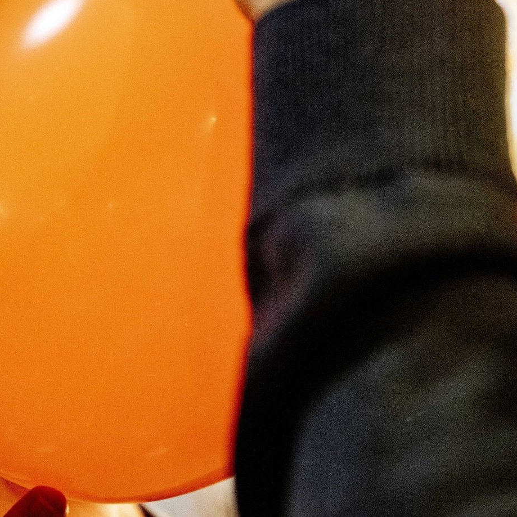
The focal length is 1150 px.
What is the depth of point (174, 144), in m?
0.464
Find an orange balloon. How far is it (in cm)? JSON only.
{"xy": [84, 216], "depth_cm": 45.6}
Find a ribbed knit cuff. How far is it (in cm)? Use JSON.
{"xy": [378, 86], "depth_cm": 34.3}
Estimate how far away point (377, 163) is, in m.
0.336
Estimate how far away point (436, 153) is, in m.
0.336
